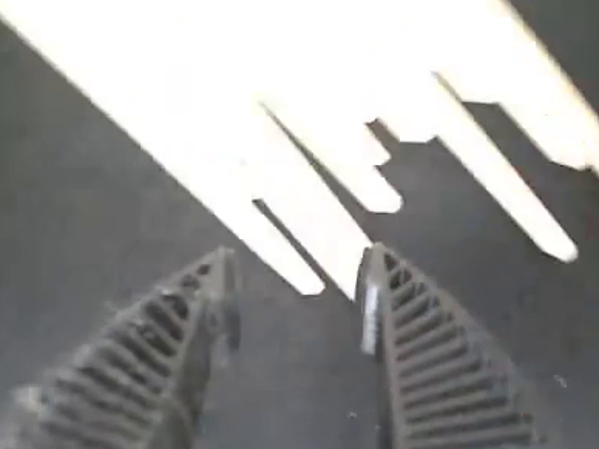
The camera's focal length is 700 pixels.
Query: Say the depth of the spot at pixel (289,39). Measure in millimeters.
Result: Approximately 170 millimeters.
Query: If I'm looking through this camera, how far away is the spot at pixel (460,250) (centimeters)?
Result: Around 18.9 centimeters.
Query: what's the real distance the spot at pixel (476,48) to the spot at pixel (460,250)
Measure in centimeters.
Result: It comes to 5.3 centimeters.
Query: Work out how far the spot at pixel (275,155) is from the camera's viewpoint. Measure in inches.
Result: About 6.9 inches.
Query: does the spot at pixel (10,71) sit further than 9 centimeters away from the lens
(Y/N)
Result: Y
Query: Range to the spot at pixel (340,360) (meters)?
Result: Its depth is about 0.190 meters.
